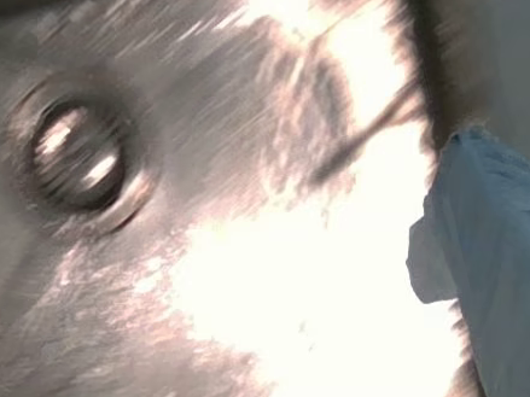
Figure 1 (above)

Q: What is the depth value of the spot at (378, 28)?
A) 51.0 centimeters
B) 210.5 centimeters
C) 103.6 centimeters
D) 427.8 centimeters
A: A) 51.0 centimeters
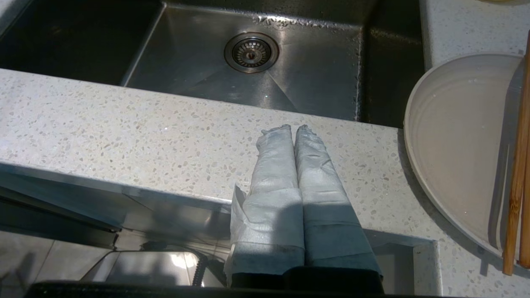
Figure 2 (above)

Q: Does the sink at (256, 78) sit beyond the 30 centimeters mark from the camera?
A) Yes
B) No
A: A) Yes
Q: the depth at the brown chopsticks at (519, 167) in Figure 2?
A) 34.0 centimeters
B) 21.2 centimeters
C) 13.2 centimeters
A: B) 21.2 centimeters
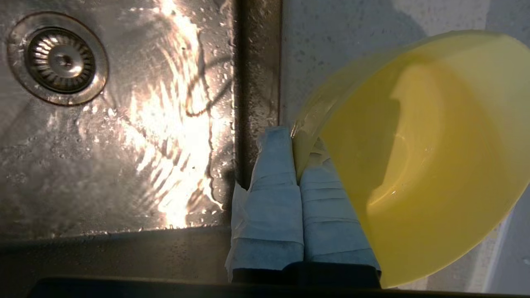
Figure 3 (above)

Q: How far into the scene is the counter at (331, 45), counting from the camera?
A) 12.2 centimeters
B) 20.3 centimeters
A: B) 20.3 centimeters
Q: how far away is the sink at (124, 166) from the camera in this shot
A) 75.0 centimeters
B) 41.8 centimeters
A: B) 41.8 centimeters
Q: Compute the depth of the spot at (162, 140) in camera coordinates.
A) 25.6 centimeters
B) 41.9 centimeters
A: B) 41.9 centimeters
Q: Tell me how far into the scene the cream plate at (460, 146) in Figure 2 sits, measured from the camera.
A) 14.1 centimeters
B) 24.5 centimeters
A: B) 24.5 centimeters
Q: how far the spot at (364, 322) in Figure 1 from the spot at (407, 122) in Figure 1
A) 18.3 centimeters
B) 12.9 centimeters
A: B) 12.9 centimeters
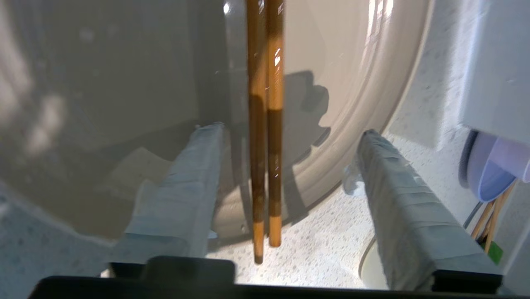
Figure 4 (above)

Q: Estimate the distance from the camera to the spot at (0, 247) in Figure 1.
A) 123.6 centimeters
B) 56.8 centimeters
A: B) 56.8 centimeters
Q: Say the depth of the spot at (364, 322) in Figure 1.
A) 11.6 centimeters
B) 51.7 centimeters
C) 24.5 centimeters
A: B) 51.7 centimeters
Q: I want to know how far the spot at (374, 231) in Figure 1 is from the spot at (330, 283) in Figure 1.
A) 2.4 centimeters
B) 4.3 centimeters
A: B) 4.3 centimeters
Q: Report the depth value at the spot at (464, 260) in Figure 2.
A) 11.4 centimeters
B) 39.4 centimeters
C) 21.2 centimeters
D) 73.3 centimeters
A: C) 21.2 centimeters
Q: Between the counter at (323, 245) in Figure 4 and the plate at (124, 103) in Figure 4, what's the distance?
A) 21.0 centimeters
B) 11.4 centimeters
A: A) 21.0 centimeters
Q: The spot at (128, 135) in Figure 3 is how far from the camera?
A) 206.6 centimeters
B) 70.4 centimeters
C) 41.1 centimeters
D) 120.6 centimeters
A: C) 41.1 centimeters
